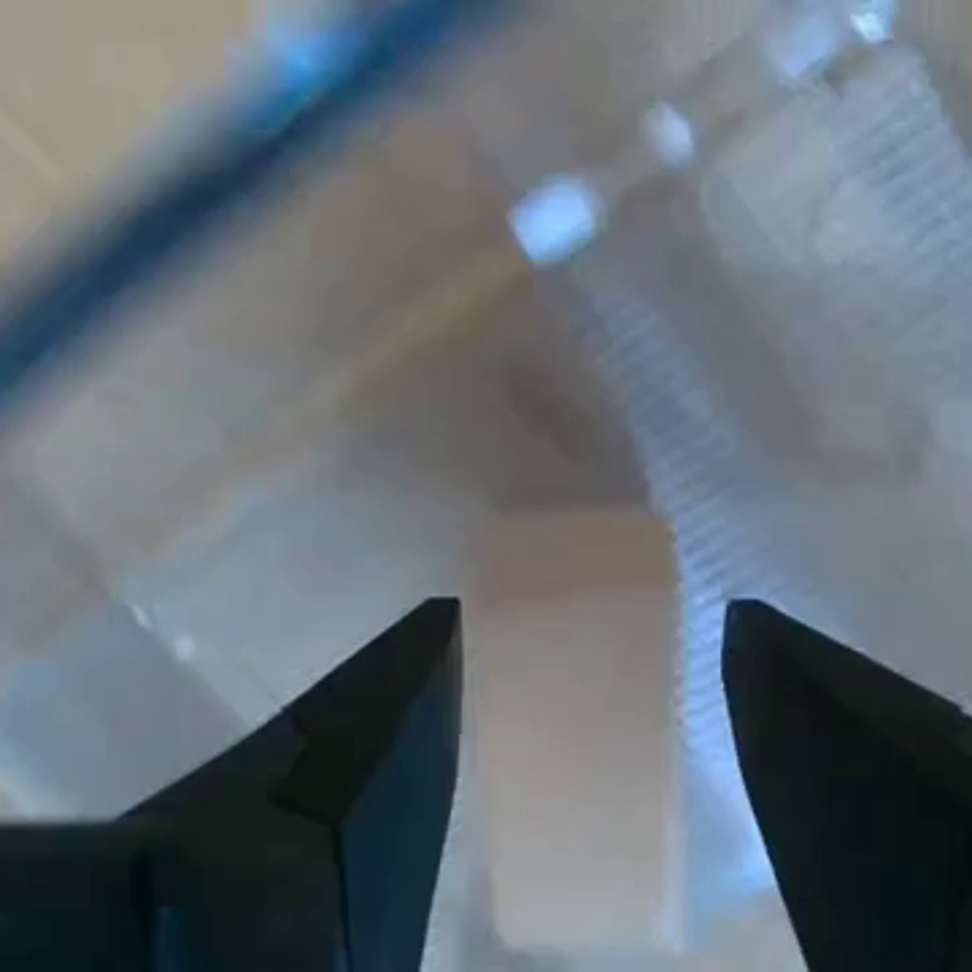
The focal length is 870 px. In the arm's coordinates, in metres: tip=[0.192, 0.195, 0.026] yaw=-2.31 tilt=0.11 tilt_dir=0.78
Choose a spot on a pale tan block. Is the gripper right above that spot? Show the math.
Pale tan block: at (571, 608)
Where the gripper would land: (606, 625)
Gap right in the image ≈ -0.004 m
Gap up in the image ≈ 0.004 m
Image right, in the arm's axes = (cos(yaw), sin(yaw)) = (cos(-2.31), sin(-2.31)) = (-0.674, -0.739)
Image up, in the arm's axes = (-sin(yaw), cos(yaw)) = (0.739, -0.674)
Move = gap right × image right + gap up × image up = -0.004 × (-0.674, -0.739) + 0.004 × (0.739, -0.674) = (0.006, 0.000) m
Target = tip + move = (0.192, 0.195) + (0.006, 0.000) = (0.198, 0.195) m
Distance to move = √(0.006² + 0.000²) = 0.006 m
Lined up (within 0.02 m)? 0.006 < 0.02, so yes
